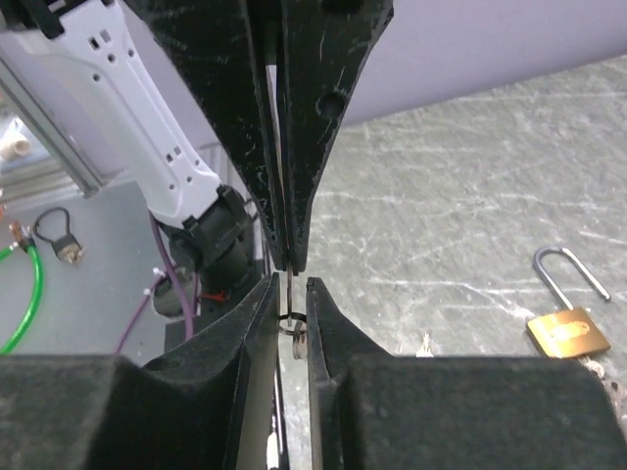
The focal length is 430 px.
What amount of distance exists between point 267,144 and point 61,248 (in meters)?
0.626

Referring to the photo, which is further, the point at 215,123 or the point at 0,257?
the point at 0,257

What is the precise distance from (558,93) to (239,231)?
21.30 inches

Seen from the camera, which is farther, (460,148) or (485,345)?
(460,148)

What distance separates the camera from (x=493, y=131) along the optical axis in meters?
0.627

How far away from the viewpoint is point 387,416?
3.1 centimetres

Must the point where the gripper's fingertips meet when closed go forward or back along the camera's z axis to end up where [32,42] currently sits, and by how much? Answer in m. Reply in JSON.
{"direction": "forward", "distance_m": 0.138}

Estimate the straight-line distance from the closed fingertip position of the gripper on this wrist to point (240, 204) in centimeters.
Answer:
31.8

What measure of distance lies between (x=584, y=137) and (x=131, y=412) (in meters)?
0.689

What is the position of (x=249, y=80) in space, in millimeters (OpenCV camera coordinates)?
(-15, -36, 100)

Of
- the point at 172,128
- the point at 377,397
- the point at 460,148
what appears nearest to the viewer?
the point at 377,397

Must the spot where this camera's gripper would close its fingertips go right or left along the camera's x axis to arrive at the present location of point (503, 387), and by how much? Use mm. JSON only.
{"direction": "right", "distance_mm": 22}

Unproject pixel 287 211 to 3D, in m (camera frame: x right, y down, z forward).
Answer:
(-0.009, -0.008, 0.142)

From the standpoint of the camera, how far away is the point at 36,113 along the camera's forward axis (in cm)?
62.0

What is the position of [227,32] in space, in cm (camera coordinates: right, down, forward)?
(-1.7, -4.0, 8.4)

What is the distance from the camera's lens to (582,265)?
18.02 inches

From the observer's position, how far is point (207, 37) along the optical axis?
8.6 cm

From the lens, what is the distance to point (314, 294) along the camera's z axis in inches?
4.84

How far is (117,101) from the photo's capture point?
327mm

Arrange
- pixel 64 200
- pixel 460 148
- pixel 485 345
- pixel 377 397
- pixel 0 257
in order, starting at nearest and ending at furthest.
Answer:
pixel 377 397
pixel 485 345
pixel 460 148
pixel 0 257
pixel 64 200

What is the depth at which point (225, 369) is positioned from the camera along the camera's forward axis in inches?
2.71

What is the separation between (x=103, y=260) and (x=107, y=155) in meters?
0.209

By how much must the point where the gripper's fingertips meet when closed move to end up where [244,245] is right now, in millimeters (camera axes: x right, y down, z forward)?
(-79, -5, 383)

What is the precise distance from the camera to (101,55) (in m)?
0.305

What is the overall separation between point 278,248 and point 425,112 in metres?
0.604

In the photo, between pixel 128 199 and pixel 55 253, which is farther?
pixel 128 199

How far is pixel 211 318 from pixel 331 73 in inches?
17.55
